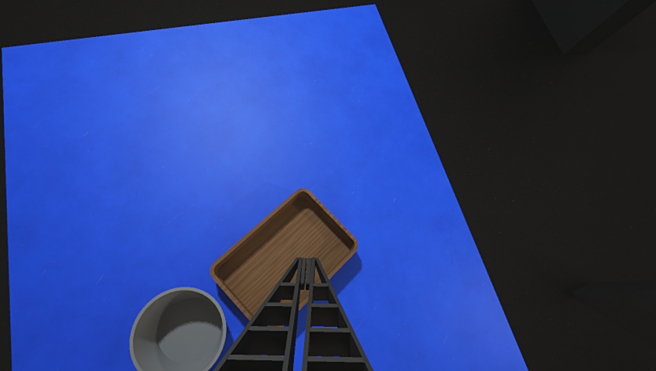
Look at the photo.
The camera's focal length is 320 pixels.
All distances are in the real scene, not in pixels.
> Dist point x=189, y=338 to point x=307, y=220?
23.9 cm.
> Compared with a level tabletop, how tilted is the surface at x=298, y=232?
0 deg.
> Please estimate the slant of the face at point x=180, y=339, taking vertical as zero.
90 deg.
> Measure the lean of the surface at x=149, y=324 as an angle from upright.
12 deg.
